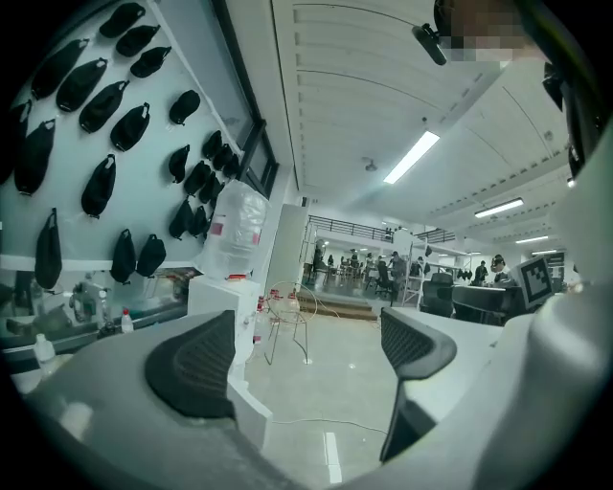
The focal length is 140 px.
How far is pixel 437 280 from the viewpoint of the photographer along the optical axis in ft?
5.271

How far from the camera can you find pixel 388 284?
154.61 inches

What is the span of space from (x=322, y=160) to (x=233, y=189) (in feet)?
7.829

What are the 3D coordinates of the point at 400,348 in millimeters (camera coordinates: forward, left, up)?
(60, -50, -58)

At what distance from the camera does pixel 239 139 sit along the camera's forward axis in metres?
1.301

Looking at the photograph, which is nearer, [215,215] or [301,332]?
[215,215]

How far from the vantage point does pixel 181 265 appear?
0.897m

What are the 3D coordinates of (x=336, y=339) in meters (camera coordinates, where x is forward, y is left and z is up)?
(1.780, -0.389, -1.354)

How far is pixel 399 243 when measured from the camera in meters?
4.525

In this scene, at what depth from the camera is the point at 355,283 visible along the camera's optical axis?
15.238 feet

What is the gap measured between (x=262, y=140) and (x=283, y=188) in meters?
0.835

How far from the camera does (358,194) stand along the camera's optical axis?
140.36 inches

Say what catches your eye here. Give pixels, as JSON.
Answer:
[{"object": "wire-frame stool", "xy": [287, 320]}]

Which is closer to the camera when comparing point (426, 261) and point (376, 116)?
point (376, 116)

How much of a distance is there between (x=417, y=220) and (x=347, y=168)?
9.620ft

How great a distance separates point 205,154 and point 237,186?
63.9 cm

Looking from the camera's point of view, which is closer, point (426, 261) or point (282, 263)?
point (282, 263)

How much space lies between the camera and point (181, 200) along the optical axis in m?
0.809
